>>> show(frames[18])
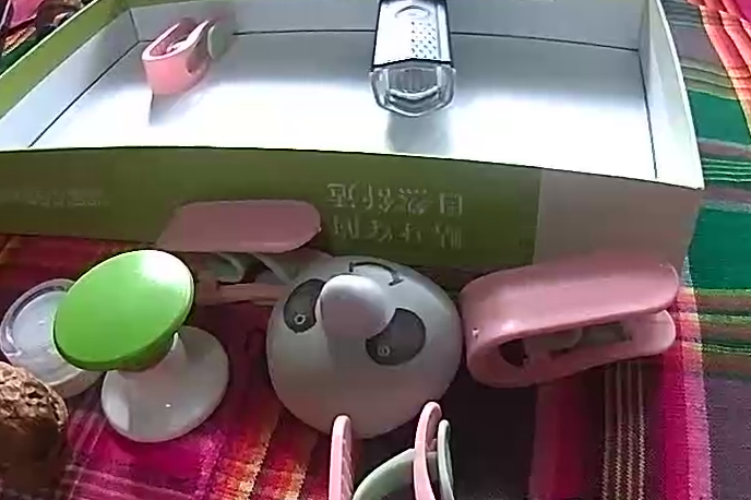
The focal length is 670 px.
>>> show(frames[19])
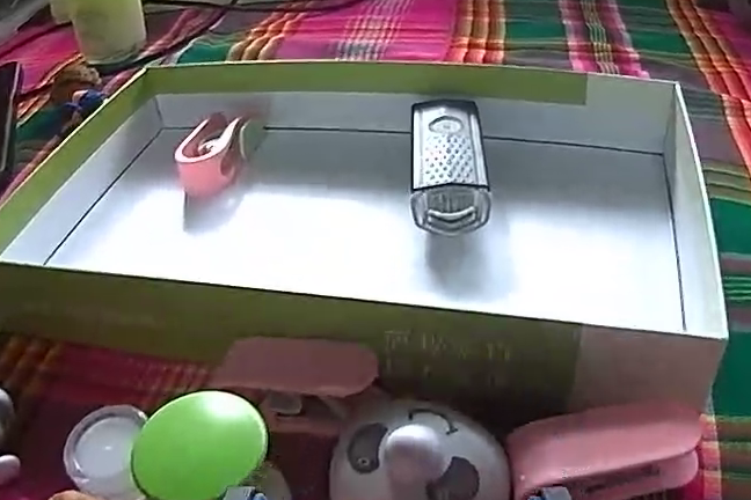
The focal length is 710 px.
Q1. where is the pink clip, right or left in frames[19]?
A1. Left.

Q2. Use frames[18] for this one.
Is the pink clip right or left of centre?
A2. Right.

